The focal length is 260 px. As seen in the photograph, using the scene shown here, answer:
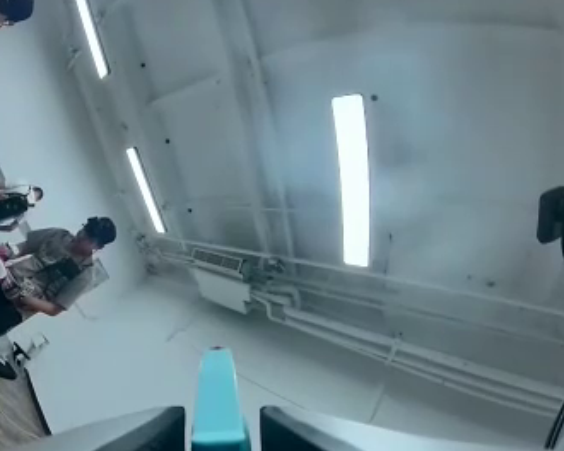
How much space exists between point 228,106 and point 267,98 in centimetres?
57.0

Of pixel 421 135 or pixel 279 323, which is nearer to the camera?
pixel 421 135

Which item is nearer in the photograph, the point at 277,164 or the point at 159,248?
the point at 277,164

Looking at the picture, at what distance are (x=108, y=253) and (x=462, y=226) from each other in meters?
5.663

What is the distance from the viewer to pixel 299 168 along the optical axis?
310.3 centimetres

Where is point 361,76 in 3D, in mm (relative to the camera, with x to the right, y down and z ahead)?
(803, -1456, 2443)

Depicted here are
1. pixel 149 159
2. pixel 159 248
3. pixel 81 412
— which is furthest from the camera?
pixel 159 248

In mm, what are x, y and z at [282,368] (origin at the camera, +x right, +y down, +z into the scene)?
(64, 1741, 2887)

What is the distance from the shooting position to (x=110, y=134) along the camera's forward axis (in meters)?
3.917

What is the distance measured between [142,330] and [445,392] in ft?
14.476

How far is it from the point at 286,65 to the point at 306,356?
3379 mm

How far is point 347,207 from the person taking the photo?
208.9 centimetres

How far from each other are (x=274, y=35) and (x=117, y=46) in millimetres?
2522

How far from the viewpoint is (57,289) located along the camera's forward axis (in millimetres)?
1281

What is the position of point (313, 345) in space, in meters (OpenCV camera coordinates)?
(0.456, 1.546, 3.160)

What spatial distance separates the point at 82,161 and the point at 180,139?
6.684 ft

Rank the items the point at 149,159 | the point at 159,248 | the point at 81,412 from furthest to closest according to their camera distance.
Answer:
1. the point at 159,248
2. the point at 149,159
3. the point at 81,412

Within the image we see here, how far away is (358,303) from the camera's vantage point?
3.174m

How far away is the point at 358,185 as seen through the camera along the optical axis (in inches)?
77.74

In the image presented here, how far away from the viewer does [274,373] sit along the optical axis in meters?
2.826

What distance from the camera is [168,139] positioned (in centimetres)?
378.0

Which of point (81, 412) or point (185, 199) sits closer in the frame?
point (81, 412)

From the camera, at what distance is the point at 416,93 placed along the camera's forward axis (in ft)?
7.556
